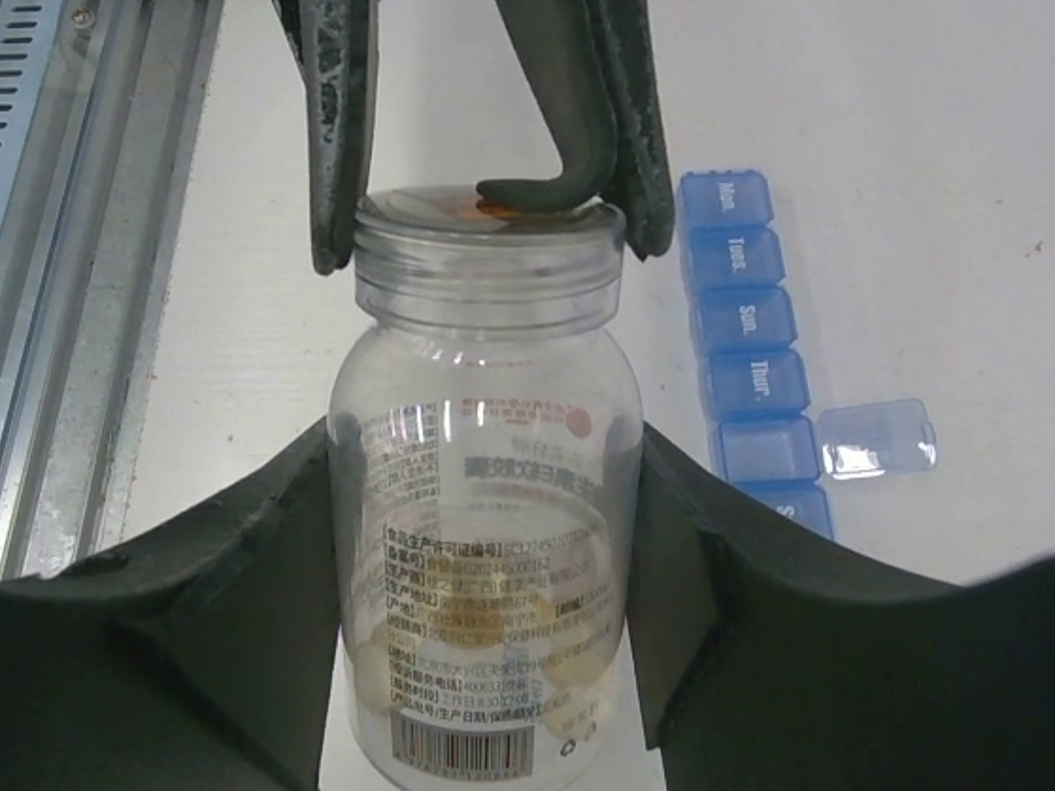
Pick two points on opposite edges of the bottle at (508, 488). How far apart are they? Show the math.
Actual span ≈ 4.7 cm
Opposite edges: (333, 488), (635, 488)
Span in pixels = 635 - 333 = 302 px
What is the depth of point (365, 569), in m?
0.11
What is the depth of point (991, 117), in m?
0.37
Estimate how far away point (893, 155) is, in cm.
36.1
